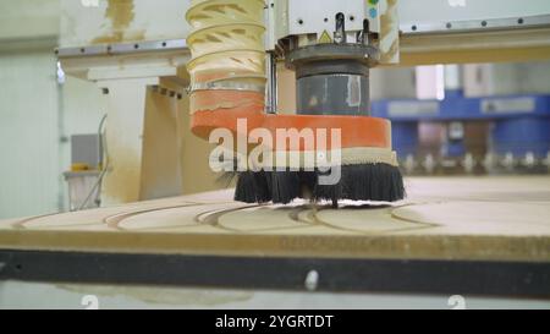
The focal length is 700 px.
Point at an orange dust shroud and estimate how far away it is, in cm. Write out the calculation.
Location: (257, 118)
Opposite edges: (191, 105), (389, 135)
Size in pixels = √((389 - 191)² + (135 - 105)²) = 200 px
Actual size ≈ 30.0 cm
Distance = focal length · actual size / size in pixels = 700 · 30.0 / 200 = 105.0 cm
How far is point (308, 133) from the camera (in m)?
1.044
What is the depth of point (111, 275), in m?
0.882
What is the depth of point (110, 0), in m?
1.463
